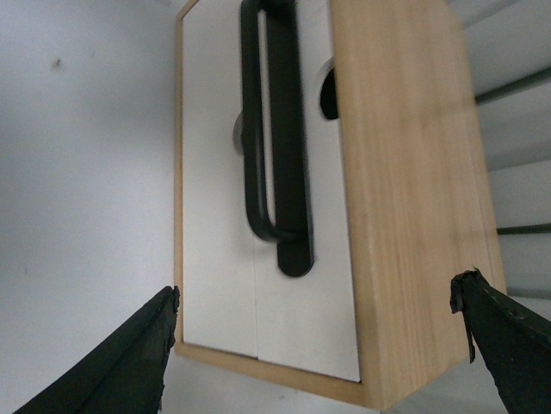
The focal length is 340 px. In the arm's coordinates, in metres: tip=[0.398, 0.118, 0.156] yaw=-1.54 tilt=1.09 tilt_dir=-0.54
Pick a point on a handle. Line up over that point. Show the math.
Handle: pixel (275, 129)
Where the gripper would land: (58, 305)
Error right in the image ≈ 0.052 m
Error up in the image ≈ 0.102 m
Image right, in the arm's axes = (cos(yaw), sin(yaw)) = (cos(-1.54), sin(-1.54)) = (0.031, -1.000)
Image up, in the arm's axes = (-sin(yaw), cos(yaw)) = (1.000, 0.031)
Move = error right × image right + error up × image up = 0.052 × (0.031, -1.000) + 0.102 × (1.000, 0.031) = (0.104, -0.049) m
Goal = tip + move = (0.398, 0.118) + (0.104, -0.049) = (0.502, 0.069) m
Distance to move = √(0.104² + (-0.049)²) = 0.115 m
Lined up already (within 0.02 m)? 0.115 ≥ 0.02, so no
